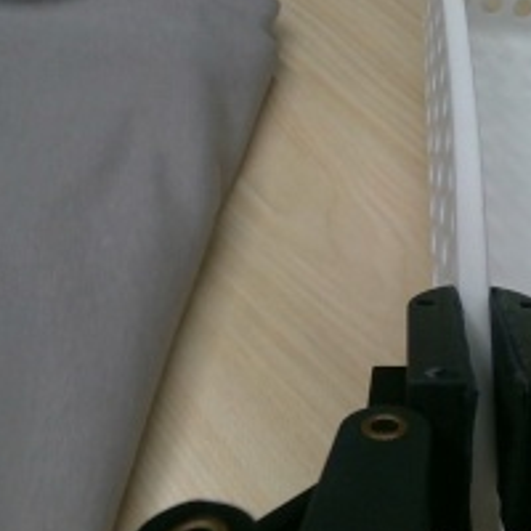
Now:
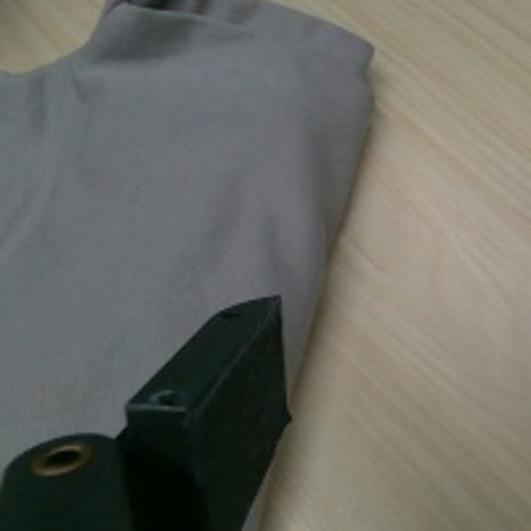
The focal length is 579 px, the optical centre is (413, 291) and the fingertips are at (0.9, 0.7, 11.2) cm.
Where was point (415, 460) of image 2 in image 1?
[299, 386]
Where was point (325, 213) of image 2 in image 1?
[219, 154]
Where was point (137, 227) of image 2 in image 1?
[22, 161]
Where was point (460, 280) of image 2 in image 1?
[355, 221]
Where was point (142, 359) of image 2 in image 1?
[18, 283]
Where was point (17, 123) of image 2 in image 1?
out of view
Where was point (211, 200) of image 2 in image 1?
[99, 137]
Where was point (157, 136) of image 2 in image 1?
[49, 77]
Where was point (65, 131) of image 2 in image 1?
out of view
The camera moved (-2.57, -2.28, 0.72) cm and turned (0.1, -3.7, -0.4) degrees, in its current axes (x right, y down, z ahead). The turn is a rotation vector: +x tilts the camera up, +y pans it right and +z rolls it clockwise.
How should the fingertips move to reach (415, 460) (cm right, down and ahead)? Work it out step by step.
In image 1: (299, 386)
Lens distortion: small
Corrected for the turn = (299, 386) rotated by (-0.1, 3.7, 0.4) degrees = (337, 385)
Parallax in x = 337 - 415 = -78 px
Pixels from centre = 337 - 413 = -76 px
Depth = (focal length * move right - pixels from centre * move ahead) / parallax = (579 * (-2.57) - (-76) * 0.72) / (-78) = (-1488.03 - (-54.72)) / (-78) = -1433.31 / (-78) = 18.4 cm
Right of the camera = (x - centre x) * depth / focal length = (415 - 413) * 18.4 / 579 = 0.1 cm
Down from the camera = (y - centre y) * depth / focal length = (460 - 291) * 18.4 / 579 = 5.4 cm
From the fingertips = (right, down, depth) - fingertips = (0.1, 5.4, 18.4) - (0.9, 0.7, 11.2) = (-0.8, 4.7, 7.2) cm
Would the fingertips close on that exact spot? no
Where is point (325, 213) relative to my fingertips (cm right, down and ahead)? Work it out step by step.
In image 1: (219, 154)
Lens distortion: small
Corrected for the turn = (219, 154) rotated by (-0.1, 3.7, 0.4) degrees = (261, 156)
Parallax in x = 261 - 325 = -64 px
Pixels from centre = 261 - 413 = -152 px
Depth = (focal length * move right - pixels from centre * move ahead) / parallax = (579 * (-2.57) - (-152) * 0.72) / (-64) = (-1488.03 - (-109.44)) / (-64) = -1378.59 / (-64) = 21.5 cm
Right of the camera = (x - centre x) * depth / focal length = (325 - 413) * 21.5 / 579 = -3.3 cm
Down from the camera = (y - centre y) * depth / focal length = (213 - 291) * 21.5 / 579 = -2.9 cm
From the fingertips = (right, down, depth) - fingertips = (-3.3, -2.9, 21.5) - (0.9, 0.7, 11.2) = (-4.2, -3.6, 10.3) cm
Would the fingertips close on that exact spot? no
